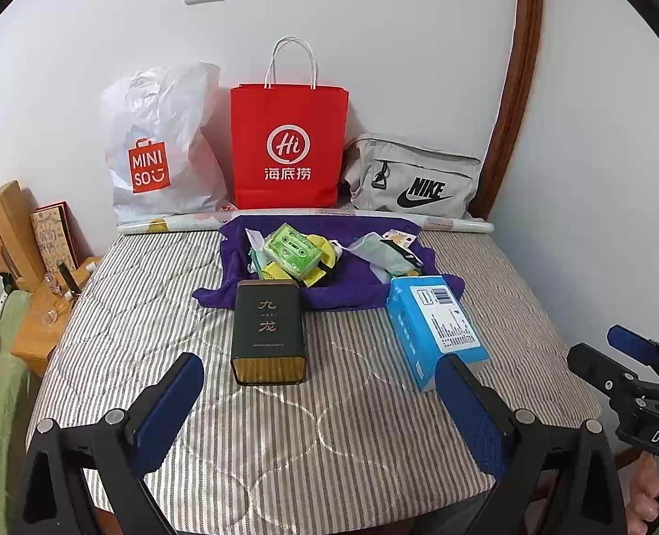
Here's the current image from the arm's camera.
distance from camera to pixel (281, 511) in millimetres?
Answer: 201
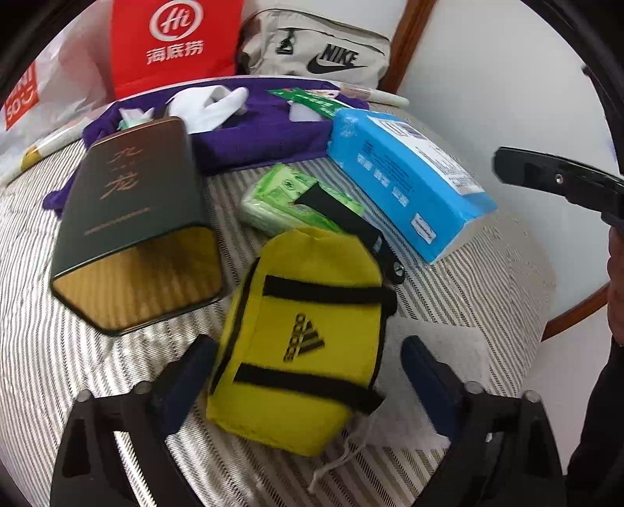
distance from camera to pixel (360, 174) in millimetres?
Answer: 202
